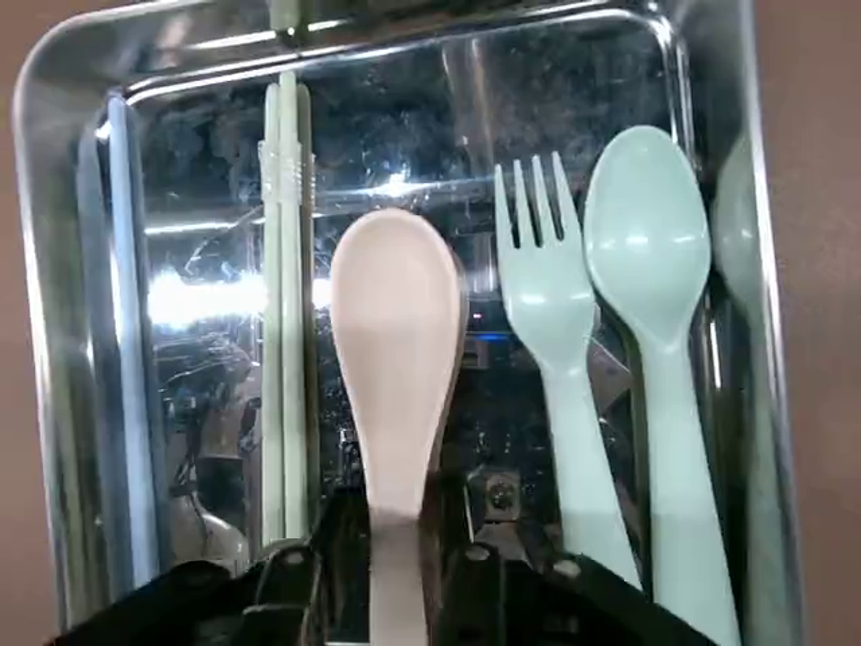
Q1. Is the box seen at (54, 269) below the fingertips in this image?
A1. No

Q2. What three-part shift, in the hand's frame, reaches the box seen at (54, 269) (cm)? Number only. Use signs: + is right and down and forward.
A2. -10.7, -7.1, 1.0

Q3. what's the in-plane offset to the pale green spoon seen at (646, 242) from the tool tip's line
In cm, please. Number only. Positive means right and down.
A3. 6.5, -7.8

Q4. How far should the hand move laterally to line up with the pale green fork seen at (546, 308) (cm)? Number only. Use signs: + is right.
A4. 4.0

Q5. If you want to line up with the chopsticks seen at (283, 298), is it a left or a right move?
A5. left

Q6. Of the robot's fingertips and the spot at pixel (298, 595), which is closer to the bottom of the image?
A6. The spot at pixel (298, 595)

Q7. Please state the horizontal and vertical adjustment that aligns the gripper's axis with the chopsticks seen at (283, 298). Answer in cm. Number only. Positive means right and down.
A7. -3.8, -6.2

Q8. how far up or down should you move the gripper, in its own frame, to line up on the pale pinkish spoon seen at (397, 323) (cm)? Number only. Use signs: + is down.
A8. -5.6

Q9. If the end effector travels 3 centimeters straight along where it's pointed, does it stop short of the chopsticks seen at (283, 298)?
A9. No

